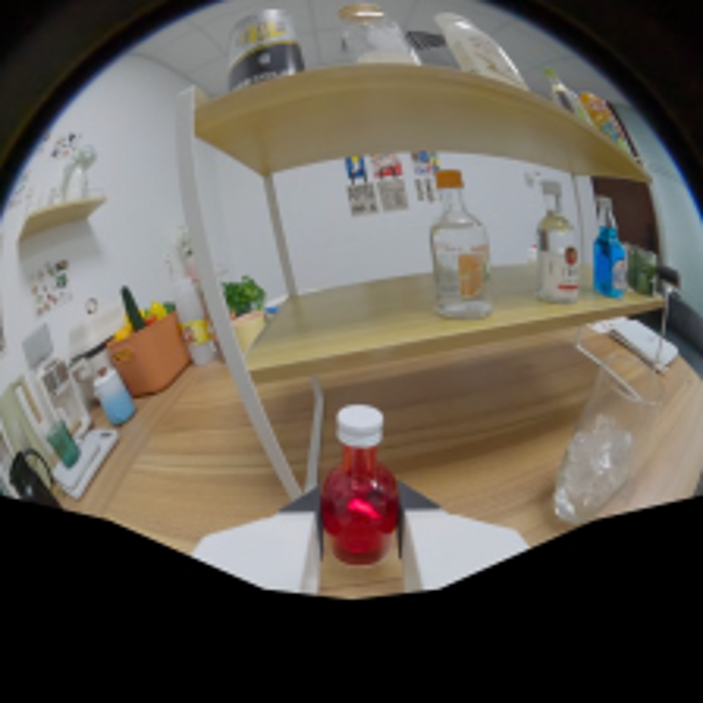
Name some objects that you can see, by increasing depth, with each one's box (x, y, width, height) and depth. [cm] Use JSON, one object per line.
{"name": "clear glass bottle", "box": [430, 169, 63, 148], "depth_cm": 14.1}
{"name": "clear glass bottle", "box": [537, 182, 44, 122], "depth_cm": 14.3}
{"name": "orange planter box", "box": [107, 314, 84, 85], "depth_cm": 48.9}
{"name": "white bottle", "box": [173, 276, 44, 88], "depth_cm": 56.7}
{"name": "green potted plant", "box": [223, 276, 44, 76], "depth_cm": 126.6}

